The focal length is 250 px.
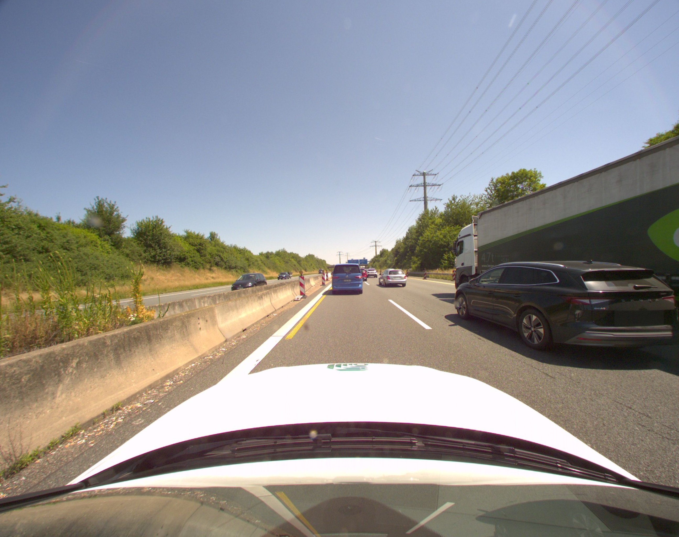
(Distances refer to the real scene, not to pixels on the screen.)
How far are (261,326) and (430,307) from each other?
6.14m

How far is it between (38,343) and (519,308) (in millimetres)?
7254

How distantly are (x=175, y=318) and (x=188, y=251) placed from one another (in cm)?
4848

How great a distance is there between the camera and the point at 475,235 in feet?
40.5

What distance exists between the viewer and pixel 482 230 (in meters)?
11.6

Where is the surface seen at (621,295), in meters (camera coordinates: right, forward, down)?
(4.09, 3.75, 0.41)

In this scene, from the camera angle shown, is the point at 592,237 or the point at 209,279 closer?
the point at 592,237

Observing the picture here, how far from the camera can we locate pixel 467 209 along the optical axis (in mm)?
45549

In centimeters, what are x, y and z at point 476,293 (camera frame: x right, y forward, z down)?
(342, 656, 66)

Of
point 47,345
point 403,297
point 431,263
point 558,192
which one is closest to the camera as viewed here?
point 47,345

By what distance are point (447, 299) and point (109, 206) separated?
3978cm

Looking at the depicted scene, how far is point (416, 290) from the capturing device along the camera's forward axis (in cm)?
1670

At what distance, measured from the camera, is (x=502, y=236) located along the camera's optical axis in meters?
10.1

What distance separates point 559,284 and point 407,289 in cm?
1318

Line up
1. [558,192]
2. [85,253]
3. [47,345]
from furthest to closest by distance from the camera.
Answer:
1. [85,253]
2. [558,192]
3. [47,345]

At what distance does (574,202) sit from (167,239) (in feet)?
151

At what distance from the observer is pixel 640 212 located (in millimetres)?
5377

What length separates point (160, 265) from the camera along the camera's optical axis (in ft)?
122

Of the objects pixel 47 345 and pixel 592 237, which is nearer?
pixel 47 345

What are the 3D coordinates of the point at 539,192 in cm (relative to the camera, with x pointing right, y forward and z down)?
(625, 812, -236)

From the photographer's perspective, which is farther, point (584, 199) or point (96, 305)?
point (584, 199)

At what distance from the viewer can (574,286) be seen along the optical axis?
4088 mm

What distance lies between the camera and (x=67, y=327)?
10.1 ft
